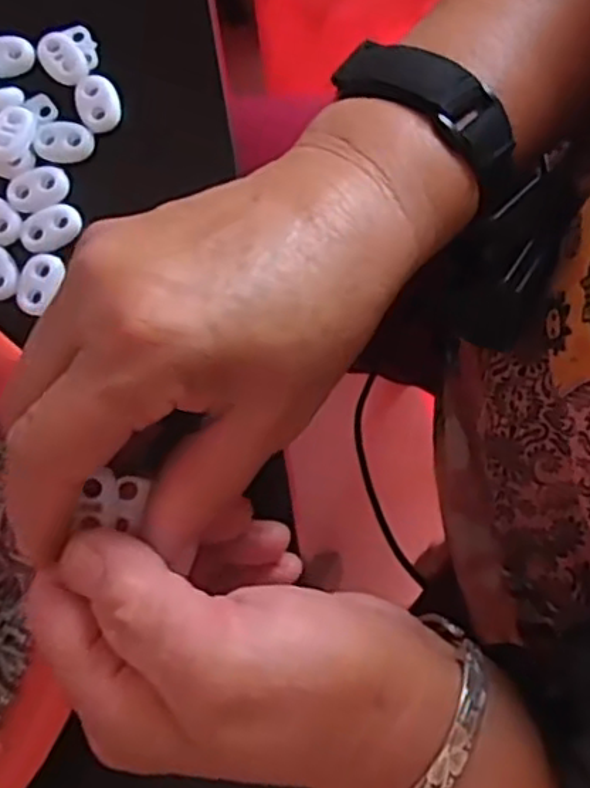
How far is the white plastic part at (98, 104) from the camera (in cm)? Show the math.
Edges: (98, 74), (98, 134)
Actual size ≈ 2.3 cm
Size in the image = 134 − 74 = 60 px
Focal length ≈ 790 px
Depth = focal length × actual size / size in the image = 790 × 2.3 / 60 = 30.3 cm
